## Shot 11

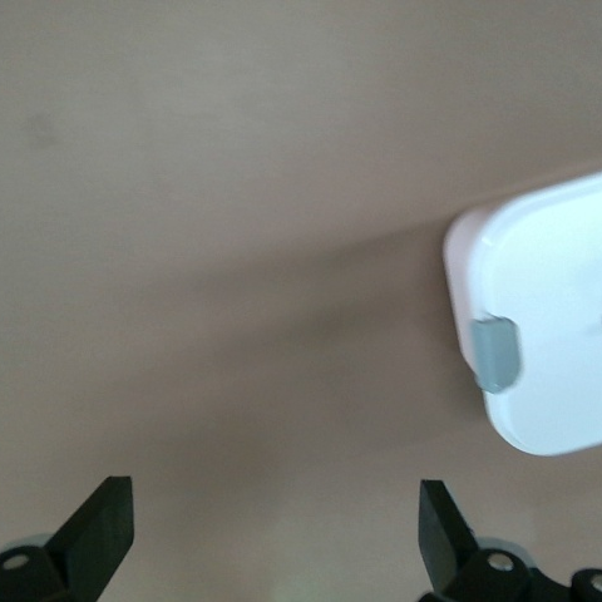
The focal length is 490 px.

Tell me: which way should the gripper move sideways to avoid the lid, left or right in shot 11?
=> left
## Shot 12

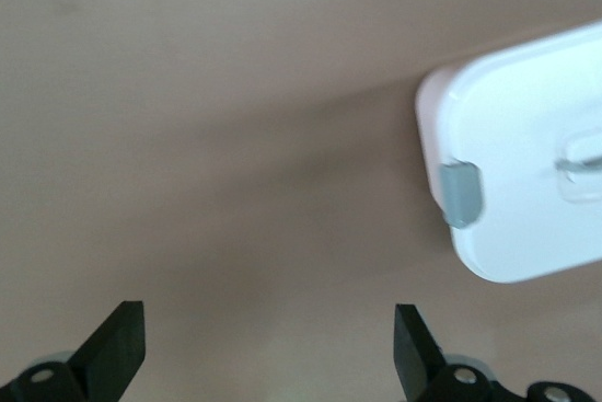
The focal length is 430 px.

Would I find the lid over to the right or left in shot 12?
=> right
